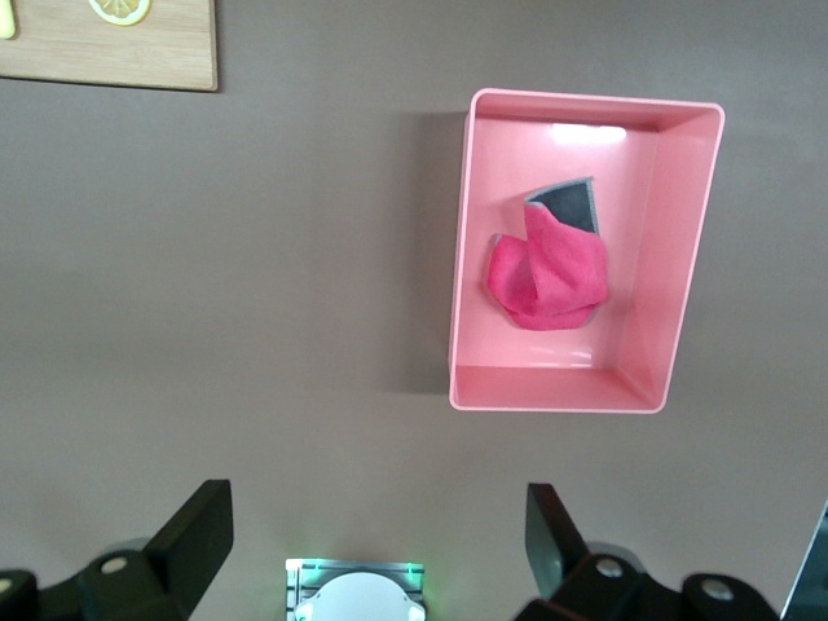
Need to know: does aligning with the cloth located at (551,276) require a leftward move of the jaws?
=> no
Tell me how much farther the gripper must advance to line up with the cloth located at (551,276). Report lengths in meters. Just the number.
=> 0.392
